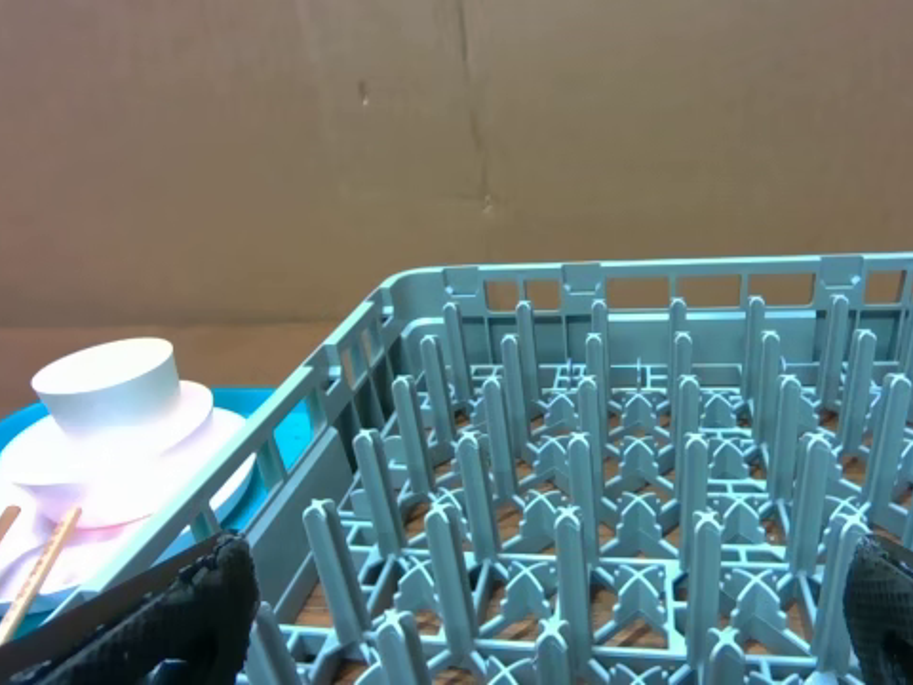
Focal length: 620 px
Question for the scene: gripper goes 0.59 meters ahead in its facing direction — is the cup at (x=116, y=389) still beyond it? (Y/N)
N
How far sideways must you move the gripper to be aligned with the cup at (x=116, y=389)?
Best guess: 0.254 meters left.
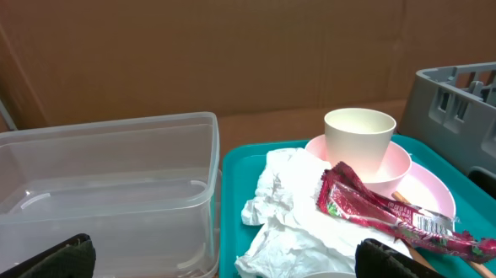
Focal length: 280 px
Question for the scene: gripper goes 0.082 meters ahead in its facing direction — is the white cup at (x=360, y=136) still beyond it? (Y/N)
Y
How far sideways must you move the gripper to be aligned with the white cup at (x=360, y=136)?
Best guess: 0.144 meters right.
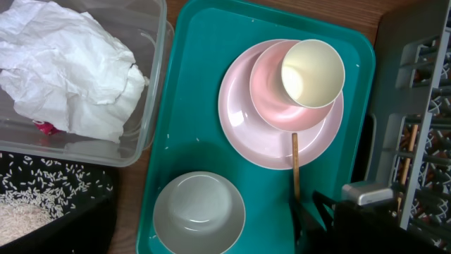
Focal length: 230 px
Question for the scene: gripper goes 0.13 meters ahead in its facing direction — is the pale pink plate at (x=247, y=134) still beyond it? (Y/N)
Y
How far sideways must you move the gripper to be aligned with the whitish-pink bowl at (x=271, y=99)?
Best guess: 0.065 meters right.
